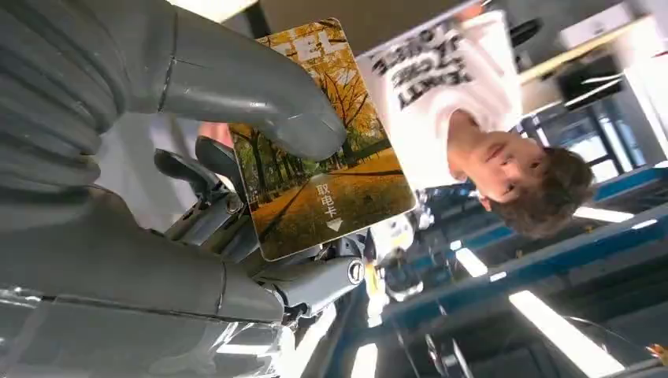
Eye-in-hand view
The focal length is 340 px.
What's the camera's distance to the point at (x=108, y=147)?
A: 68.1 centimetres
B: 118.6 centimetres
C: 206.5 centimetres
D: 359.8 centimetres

B

